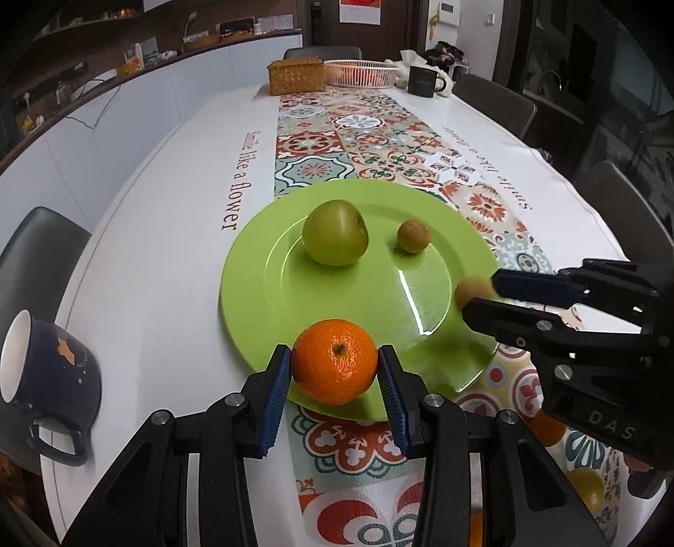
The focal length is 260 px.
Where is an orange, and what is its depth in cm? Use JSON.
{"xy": [334, 360], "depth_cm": 10.0}
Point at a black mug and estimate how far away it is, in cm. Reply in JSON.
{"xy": [423, 81], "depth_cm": 54.5}
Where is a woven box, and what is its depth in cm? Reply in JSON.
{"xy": [294, 75], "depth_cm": 52.5}
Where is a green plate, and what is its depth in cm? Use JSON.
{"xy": [261, 290], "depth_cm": 18.0}
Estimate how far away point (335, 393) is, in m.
0.10
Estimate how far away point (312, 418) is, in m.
0.14
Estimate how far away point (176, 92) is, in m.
1.11
